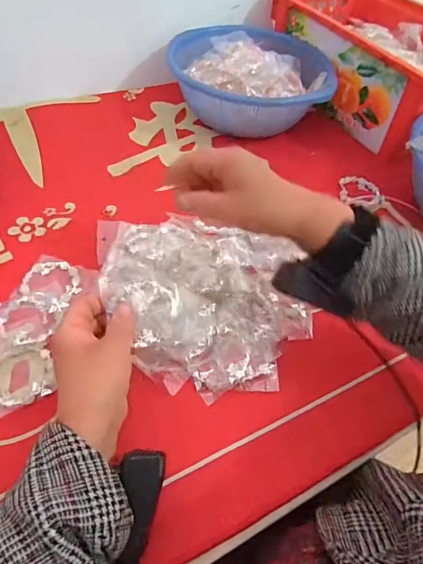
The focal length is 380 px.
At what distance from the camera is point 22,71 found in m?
0.74

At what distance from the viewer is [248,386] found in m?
0.36

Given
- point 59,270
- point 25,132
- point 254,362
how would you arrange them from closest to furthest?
point 254,362
point 59,270
point 25,132

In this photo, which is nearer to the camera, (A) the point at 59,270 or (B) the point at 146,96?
(A) the point at 59,270

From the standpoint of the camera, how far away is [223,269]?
0.41 m

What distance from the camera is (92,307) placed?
0.33 metres

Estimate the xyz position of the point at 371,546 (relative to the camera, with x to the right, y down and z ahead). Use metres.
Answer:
(0.105, 0.173, 0.247)

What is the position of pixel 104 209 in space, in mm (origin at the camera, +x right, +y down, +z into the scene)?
(-140, -96, 495)

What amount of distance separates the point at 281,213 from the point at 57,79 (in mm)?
720

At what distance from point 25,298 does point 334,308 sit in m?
0.31

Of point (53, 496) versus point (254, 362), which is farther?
point (254, 362)

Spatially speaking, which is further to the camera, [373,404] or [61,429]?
[373,404]

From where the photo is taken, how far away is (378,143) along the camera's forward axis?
24.00 inches

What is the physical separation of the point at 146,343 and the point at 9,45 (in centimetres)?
70.1

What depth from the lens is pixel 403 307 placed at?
0.956 ft

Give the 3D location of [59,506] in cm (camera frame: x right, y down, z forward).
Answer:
(-9.1, 13.4, 22.5)

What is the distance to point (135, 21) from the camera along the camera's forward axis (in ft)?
2.72

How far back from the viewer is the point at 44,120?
1.935 feet

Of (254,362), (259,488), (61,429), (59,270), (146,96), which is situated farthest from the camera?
(146,96)

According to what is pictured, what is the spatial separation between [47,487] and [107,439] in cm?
4.7

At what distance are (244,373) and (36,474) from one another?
191mm

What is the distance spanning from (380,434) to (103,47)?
34.85 inches

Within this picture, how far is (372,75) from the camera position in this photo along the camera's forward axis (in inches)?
22.46
